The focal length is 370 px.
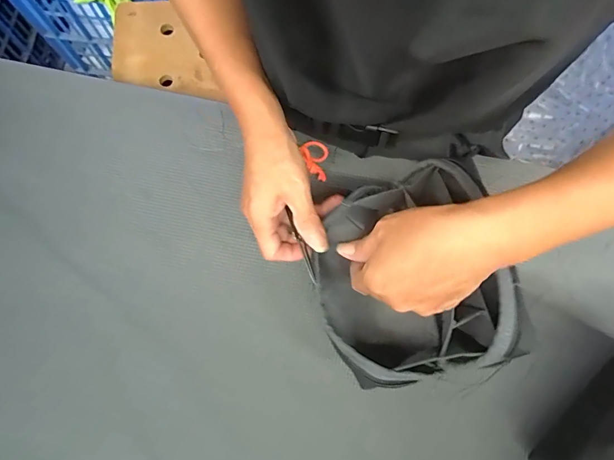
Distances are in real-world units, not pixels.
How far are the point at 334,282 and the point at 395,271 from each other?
0.088 m

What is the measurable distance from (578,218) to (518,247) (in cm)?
3.2

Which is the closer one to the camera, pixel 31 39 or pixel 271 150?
pixel 271 150

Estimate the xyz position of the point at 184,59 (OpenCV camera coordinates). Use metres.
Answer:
(-0.230, -0.320, 0.702)

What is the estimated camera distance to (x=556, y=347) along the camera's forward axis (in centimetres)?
36.4

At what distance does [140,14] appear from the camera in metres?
0.706

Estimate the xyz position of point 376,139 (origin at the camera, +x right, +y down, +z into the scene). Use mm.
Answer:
(63, -82, 340)

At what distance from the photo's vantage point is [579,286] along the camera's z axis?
0.389 meters

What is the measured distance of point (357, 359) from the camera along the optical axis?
0.283 metres

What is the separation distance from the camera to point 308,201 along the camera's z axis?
11.42 inches

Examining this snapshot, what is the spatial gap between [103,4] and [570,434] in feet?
3.624

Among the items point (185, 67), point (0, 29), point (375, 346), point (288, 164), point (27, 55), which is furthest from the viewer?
point (27, 55)

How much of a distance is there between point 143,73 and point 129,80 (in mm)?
28

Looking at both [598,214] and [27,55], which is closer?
[598,214]

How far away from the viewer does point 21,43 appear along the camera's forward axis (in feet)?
3.744

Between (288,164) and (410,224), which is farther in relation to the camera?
(288,164)

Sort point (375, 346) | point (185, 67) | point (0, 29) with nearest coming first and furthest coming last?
point (375, 346) → point (185, 67) → point (0, 29)

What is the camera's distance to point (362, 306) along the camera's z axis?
1.085 ft

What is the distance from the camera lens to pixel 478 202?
0.707 ft

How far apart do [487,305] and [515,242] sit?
3.46 inches

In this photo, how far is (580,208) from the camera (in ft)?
0.651

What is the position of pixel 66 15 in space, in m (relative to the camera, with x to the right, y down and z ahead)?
(-0.629, -0.560, 0.976)
